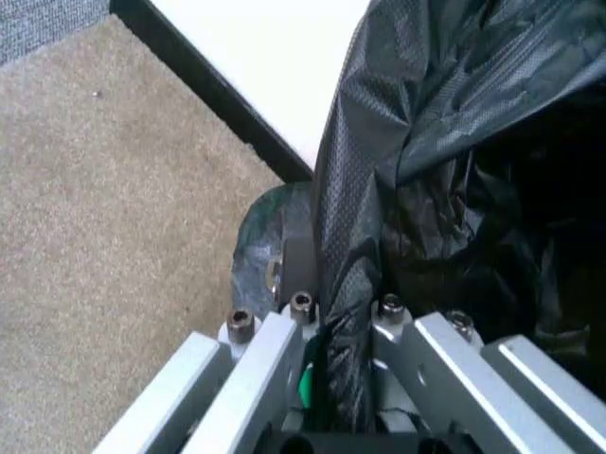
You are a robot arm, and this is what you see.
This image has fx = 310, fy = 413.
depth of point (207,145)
48.7 cm.
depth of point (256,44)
44.6 cm.
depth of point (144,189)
40.5 cm.
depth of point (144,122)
44.4 cm.
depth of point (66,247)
33.2 cm.
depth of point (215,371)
7.7 cm.
